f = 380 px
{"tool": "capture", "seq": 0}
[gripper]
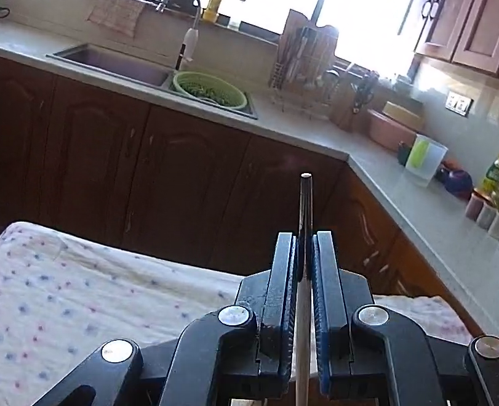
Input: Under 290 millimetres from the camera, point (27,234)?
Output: No
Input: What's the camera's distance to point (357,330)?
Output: The camera is 76 millimetres from point (357,330).
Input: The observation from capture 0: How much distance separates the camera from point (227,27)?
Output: The camera is 1577 millimetres from point (227,27).
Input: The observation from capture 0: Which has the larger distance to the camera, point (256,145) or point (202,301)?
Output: Point (256,145) is the more distant one.
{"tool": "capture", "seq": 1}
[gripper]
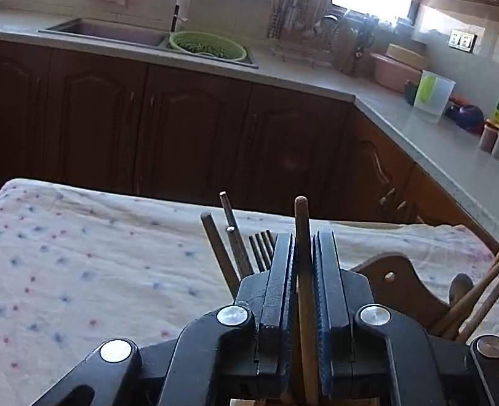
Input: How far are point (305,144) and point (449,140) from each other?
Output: Around 510 millimetres.
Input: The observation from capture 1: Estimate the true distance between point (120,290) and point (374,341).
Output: I get 348 millimetres.
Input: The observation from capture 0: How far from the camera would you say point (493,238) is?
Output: About 968 millimetres.
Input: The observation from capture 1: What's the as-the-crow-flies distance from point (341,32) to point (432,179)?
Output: Looks like 987 millimetres.
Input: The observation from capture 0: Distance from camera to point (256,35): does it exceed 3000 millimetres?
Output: No
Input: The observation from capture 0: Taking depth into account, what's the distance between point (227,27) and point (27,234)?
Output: Somewhere around 1387 millimetres.
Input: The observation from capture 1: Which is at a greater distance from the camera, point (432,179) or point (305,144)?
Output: Point (305,144) lies farther out.
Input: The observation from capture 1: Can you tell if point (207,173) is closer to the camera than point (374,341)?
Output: No
